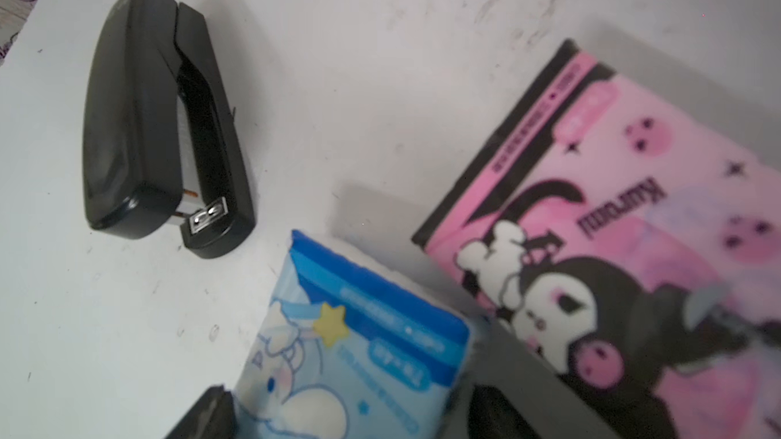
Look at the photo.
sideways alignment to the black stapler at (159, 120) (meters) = 0.056 to the left
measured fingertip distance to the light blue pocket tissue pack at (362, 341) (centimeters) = 2.5
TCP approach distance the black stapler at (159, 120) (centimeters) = 5.0
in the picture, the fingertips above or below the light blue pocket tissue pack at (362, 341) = below
